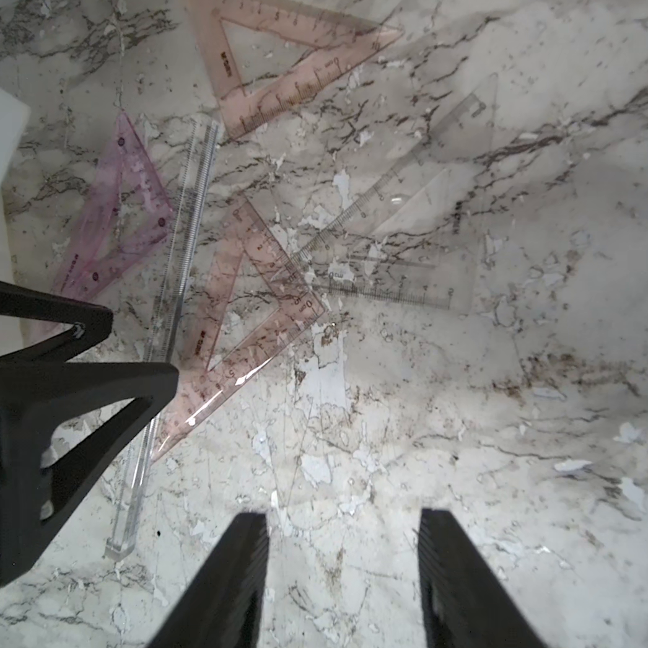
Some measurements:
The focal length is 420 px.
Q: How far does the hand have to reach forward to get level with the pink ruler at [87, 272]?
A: The forward offset of the pink ruler at [87, 272] from the gripper's fingertips along the gripper's axis is 14.4 centimetres.
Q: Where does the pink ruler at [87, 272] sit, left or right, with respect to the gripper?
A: Relative to my fingers, the pink ruler at [87, 272] is on my left.
